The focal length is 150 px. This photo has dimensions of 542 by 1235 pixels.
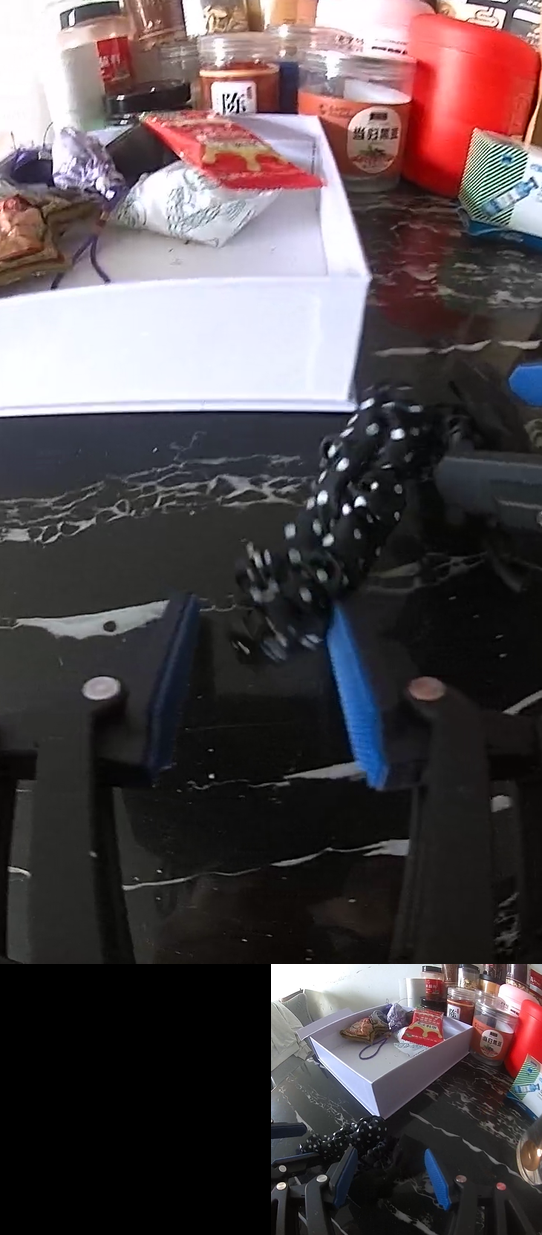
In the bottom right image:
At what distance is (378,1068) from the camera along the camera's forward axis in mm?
228

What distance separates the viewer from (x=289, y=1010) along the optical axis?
21.33 inches

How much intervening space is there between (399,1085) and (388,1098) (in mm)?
18

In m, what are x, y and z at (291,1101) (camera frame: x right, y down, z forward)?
(-0.198, -0.001, 0.193)

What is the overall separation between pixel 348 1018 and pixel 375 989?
369mm

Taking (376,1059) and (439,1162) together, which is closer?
(439,1162)

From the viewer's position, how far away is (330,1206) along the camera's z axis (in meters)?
0.05

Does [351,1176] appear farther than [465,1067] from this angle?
No

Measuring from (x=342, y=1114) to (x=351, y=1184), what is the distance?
0.09 m

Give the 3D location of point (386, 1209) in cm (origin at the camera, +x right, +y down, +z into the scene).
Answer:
(-1.6, 10.2, 10.6)

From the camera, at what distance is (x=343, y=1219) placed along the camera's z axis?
9.5cm

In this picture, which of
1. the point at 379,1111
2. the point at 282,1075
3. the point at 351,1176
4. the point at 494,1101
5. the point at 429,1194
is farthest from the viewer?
the point at 282,1075

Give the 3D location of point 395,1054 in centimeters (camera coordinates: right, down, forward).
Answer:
(-1.8, -8.2, 25.4)

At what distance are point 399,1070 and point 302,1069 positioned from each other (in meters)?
0.24

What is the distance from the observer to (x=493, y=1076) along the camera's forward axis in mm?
228

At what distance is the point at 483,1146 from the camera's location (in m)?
0.15

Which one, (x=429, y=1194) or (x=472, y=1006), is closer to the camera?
(x=429, y=1194)

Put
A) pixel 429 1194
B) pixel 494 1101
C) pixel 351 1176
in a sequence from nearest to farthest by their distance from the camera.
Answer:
pixel 351 1176, pixel 429 1194, pixel 494 1101

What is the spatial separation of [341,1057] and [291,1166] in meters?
0.23

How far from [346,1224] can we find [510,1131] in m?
0.22

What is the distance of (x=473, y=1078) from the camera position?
22.1 cm

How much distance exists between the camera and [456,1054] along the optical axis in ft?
0.73

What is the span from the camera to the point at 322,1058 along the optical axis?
8.88 inches
